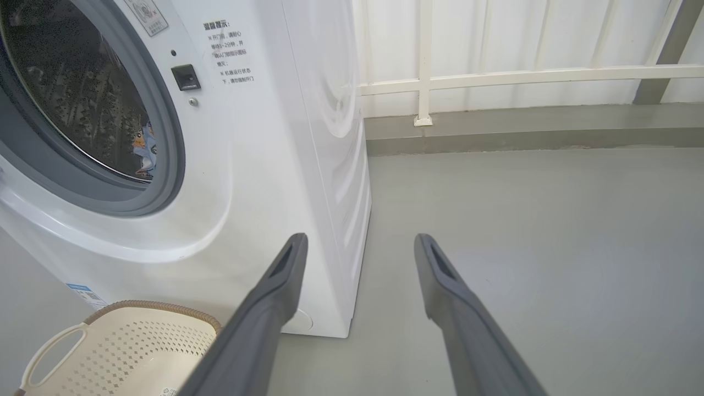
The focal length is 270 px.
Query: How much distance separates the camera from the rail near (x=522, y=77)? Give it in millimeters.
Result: The camera is 915 mm from the rail near (x=522, y=77).
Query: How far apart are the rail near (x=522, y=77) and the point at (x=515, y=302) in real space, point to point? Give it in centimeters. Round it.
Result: About 79 cm.
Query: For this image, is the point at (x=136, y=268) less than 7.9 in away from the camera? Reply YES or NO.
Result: NO
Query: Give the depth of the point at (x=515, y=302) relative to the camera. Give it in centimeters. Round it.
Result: 50 cm.
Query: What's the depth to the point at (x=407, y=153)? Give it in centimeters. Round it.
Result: Around 101 cm.
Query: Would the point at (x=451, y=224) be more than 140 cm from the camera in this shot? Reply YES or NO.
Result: NO
